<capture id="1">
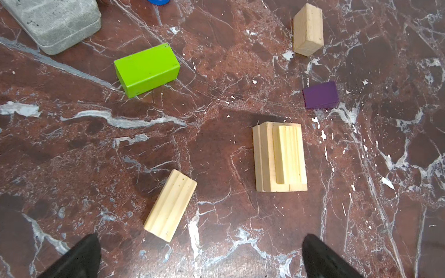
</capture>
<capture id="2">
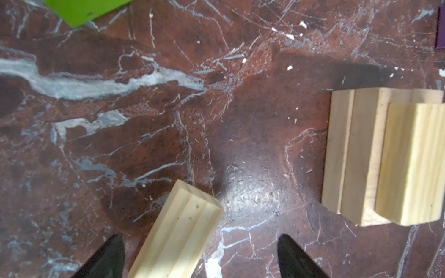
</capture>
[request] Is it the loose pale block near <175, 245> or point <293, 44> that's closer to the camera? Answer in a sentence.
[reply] Of point <293, 44> and the loose pale block near <175, 245>, the one nearer the lens is the loose pale block near <175, 245>.
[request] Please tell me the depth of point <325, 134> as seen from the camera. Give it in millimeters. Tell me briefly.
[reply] Point <325, 134> lies at roughly 146 mm from the camera.
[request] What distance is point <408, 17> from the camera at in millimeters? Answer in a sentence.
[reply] In this image, the depth of point <408, 17> is roughly 155 mm.
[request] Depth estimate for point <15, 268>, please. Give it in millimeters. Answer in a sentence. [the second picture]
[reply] From where the picture was taken, point <15, 268> is about 95 mm away.
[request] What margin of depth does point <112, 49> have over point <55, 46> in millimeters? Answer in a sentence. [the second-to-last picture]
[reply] The depth of point <112, 49> exceeds that of point <55, 46> by 35 mm.
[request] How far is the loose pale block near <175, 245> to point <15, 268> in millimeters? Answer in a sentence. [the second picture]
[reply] The real-world distance between the loose pale block near <175, 245> and point <15, 268> is approximately 84 mm.
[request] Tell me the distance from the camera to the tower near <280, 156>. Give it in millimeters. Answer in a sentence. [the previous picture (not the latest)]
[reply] The distance between the lens and the tower near <280, 156> is 227 mm.
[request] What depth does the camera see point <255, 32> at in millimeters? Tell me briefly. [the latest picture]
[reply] The camera's distance to point <255, 32> comes out to 119 mm.
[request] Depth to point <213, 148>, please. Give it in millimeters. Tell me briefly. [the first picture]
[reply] Point <213, 148> appears at a camera distance of 242 mm.
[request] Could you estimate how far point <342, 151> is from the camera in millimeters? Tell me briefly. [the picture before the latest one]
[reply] Point <342, 151> has a depth from the camera of 320 mm.
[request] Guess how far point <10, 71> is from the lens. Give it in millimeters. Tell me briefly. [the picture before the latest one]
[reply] The z-distance from the camera to point <10, 71> is 175 mm.
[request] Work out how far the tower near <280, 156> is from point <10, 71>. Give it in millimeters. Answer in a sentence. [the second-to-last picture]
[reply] The real-world distance between the tower near <280, 156> and point <10, 71> is approximately 287 mm.
